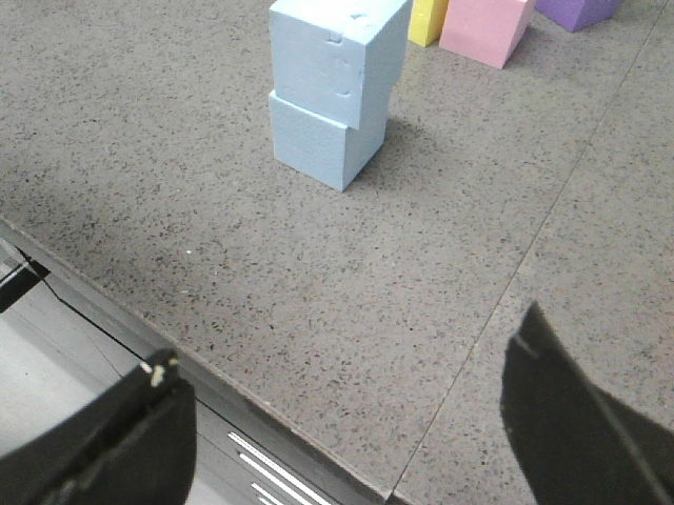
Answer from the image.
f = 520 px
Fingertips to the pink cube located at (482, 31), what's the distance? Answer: It measures 398 millimeters.
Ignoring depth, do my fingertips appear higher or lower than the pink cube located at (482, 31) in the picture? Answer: In the picture, the fingertips appear lower than the pink cube located at (482, 31).
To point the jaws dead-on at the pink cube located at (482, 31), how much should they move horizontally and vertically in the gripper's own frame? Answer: You'd move 118 millimeters to the right and 82 millimeters up.
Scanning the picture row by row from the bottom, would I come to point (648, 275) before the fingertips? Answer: No.
